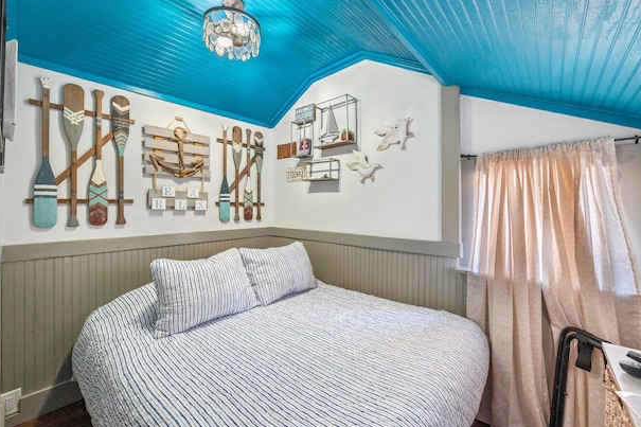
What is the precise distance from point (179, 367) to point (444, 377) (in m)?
1.16

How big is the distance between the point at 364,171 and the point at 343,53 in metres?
0.99

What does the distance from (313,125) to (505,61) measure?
1672 millimetres

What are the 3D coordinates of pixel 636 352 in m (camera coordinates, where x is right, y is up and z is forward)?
(1.33, -0.58, 1.20)

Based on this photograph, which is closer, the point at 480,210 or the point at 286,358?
the point at 286,358

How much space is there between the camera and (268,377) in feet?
4.10

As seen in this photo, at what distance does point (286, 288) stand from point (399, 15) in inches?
73.1

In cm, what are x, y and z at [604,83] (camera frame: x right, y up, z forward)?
(124, 57, 123)

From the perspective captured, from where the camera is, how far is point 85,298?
2.02 m

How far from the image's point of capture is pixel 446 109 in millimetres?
1992

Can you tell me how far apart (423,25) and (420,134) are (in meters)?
0.89

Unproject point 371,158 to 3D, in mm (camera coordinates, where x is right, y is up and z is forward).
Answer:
(423, 457, 2389)

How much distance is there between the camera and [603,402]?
56.7 inches

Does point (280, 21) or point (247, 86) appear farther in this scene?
point (247, 86)

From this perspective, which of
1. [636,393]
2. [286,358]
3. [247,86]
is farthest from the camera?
[247,86]

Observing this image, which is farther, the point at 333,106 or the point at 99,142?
the point at 333,106

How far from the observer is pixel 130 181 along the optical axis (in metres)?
2.18

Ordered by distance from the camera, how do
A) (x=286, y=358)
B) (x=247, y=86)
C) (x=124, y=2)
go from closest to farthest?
(x=286, y=358), (x=124, y=2), (x=247, y=86)

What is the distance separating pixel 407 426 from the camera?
3.18ft

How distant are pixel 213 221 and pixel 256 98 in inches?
47.9

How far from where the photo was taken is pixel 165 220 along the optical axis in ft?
7.78

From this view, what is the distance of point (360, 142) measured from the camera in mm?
2443

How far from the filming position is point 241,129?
2.81m
